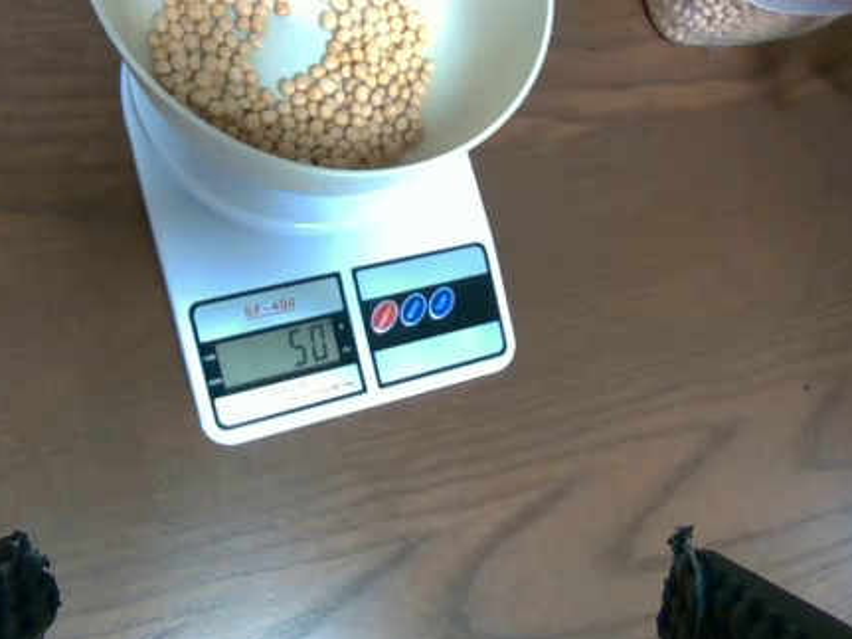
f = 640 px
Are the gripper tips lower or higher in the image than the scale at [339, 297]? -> lower
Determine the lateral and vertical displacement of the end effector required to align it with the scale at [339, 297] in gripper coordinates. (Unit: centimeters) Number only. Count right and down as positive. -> [-1.0, 3.0]
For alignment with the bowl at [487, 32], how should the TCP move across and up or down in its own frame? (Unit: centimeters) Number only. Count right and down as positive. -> [5.1, -7.6]
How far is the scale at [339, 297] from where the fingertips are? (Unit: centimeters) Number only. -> 20.0
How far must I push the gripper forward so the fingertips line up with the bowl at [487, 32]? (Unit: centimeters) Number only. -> 21.9
